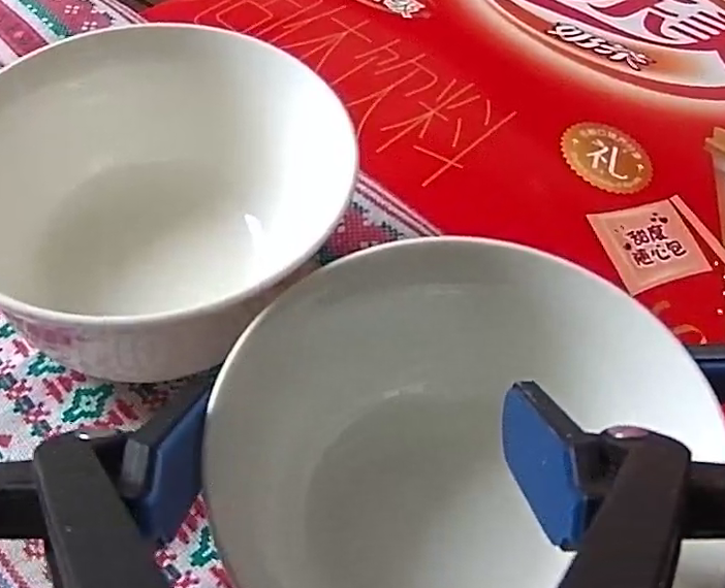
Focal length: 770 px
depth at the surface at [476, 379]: 183 mm
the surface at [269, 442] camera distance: 161 mm
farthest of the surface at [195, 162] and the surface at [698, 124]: the surface at [698, 124]
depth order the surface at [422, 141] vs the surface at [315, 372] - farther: the surface at [422, 141]
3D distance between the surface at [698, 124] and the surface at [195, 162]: 230 mm
